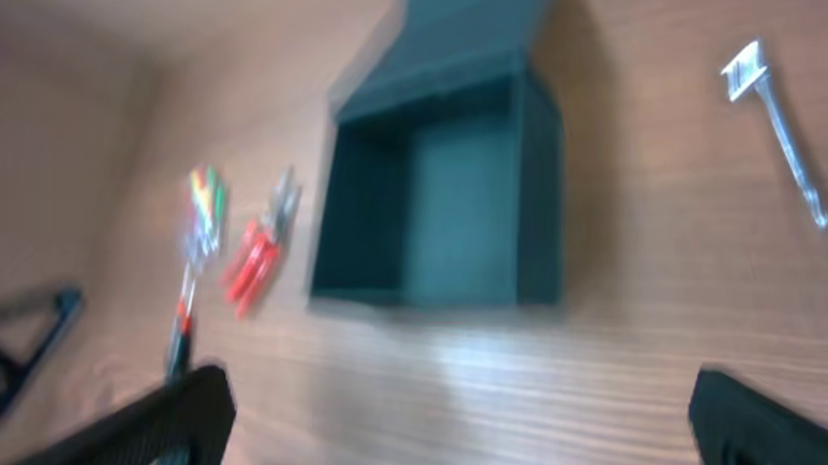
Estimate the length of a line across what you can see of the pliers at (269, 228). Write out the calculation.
Actual size: about 16.6 cm
Edge pixels: (234, 302), (292, 181)
Size in pixels = sqrt((292 - 234)^2 + (302 - 181)^2) = 134 px
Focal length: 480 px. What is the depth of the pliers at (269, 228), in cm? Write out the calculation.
Distance = focal length * actual size / size in pixels = 480 * 16.6 / 134 = 59.5 cm
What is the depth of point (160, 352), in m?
0.64
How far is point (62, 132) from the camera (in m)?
0.84
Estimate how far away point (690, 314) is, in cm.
31.9
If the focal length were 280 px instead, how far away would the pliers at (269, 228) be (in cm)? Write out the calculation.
Distance = focal length * actual size / size in pixels = 280 * 16.6 / 134 = 34.7 cm
